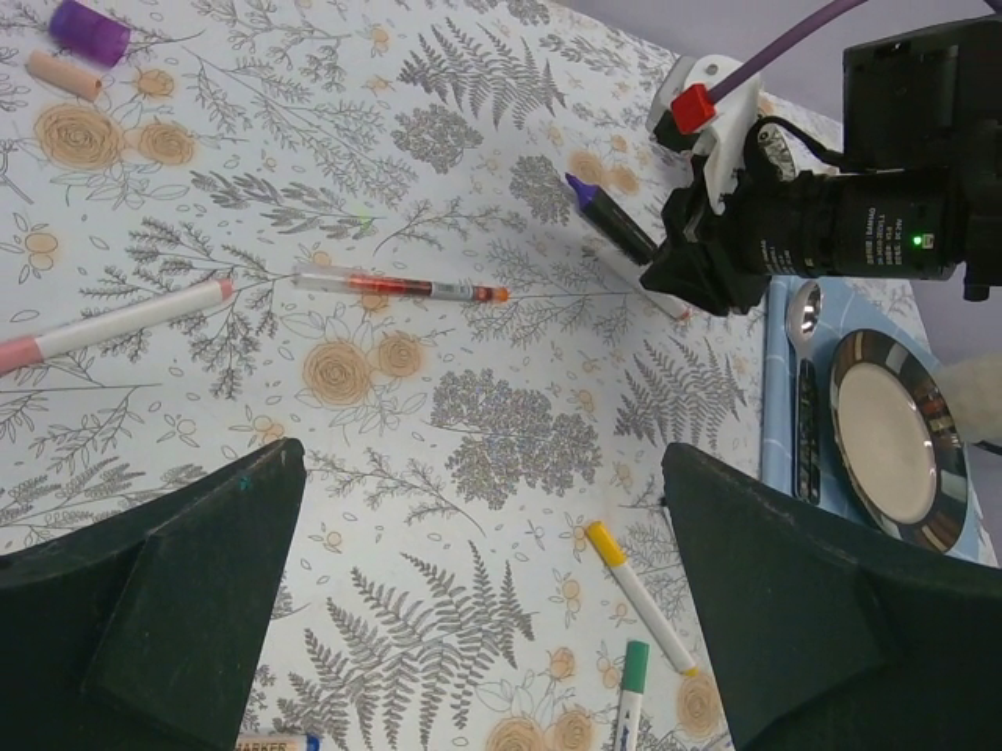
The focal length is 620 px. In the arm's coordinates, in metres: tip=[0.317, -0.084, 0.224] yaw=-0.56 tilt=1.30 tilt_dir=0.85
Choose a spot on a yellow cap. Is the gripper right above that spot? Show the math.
Yellow cap: at (600, 535)
Spot straight below the gripper: (284, 543)
Gap right in the picture: about 0.199 m
Gap up in the picture: about 0.019 m
Picture right, in the arm's axes = (cos(yaw), sin(yaw)) = (cos(-0.56), sin(-0.56)) = (0.847, -0.531)
Picture up, in the arm's axes = (-sin(yaw), cos(yaw)) = (0.531, 0.847)
Move = gap right * picture right + gap up * picture up = 0.199 * (0.847, -0.531) + 0.019 * (0.531, 0.847) = (0.179, -0.090) m
Goal = tip + move = (0.317, -0.084) + (0.179, -0.090) = (0.496, -0.174) m
Length of the move = sqrt(0.179^2 + (-0.090)^2) = 0.200 m
Lined up (within 0.02 m)? 0.200 >= 0.02, so no
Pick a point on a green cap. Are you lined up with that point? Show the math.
Green cap: at (634, 673)
Spot straight below the gripper: (284, 543)
Gap right in the picture: about 0.224 m
Gap up in the picture: about -0.065 m
Picture right, in the arm's axes = (cos(yaw), sin(yaw)) = (cos(-0.56), sin(-0.56)) = (0.847, -0.531)
Picture up, in the arm's axes = (-sin(yaw), cos(yaw)) = (0.531, 0.847)
Move = gap right * picture right + gap up * picture up = 0.224 * (0.847, -0.531) + (-0.065) * (0.531, 0.847) = (0.155, -0.174) m
Goal = tip + move = (0.317, -0.084) + (0.155, -0.174) = (0.472, -0.258) m
Length of the move = sqrt(0.155^2 + (-0.174)^2) = 0.233 m
Lined up (within 0.02 m)? 0.233 >= 0.02, so no
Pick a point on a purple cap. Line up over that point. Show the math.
Purple cap: at (79, 27)
Spot straight below the gripper: (284, 543)
Gap right in the picture: about -0.147 m
Gap up in the picture: about 0.254 m
Picture right, in the arm's axes = (cos(yaw), sin(yaw)) = (cos(-0.56), sin(-0.56)) = (0.847, -0.531)
Picture up, in the arm's axes = (-sin(yaw), cos(yaw)) = (0.531, 0.847)
Move = gap right * picture right + gap up * picture up = -0.147 * (0.847, -0.531) + 0.254 * (0.531, 0.847) = (0.010, 0.293) m
Goal = tip + move = (0.317, -0.084) + (0.010, 0.293) = (0.327, 0.209) m
Length of the move = sqrt(0.010^2 + 0.293^2) = 0.293 m
Lined up before moving (within 0.02 m)? 0.293 >= 0.02, so no
